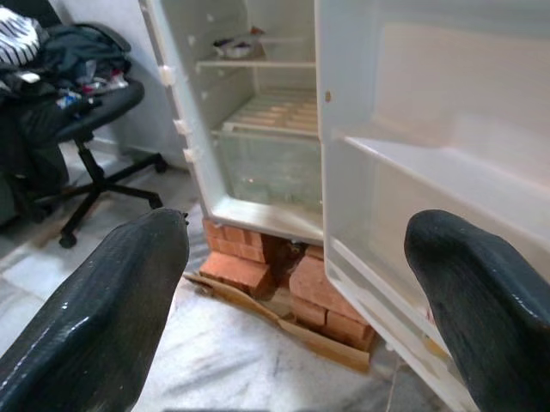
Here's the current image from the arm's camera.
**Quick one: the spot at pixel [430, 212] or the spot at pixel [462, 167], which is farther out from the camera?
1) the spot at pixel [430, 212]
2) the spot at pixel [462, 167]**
2

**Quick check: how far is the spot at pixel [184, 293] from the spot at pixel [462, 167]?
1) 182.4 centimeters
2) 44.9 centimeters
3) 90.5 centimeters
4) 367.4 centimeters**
3

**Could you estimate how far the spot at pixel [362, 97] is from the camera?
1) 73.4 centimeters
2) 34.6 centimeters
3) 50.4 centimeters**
3

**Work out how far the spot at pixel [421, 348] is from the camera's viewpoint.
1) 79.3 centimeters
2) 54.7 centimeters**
2

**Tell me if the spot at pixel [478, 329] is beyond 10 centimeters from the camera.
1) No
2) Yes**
1

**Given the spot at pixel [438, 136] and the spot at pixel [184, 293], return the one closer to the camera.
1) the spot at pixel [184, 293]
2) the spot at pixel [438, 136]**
2

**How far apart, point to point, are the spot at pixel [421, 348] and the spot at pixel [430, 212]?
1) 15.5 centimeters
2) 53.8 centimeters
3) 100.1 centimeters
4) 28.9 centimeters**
2

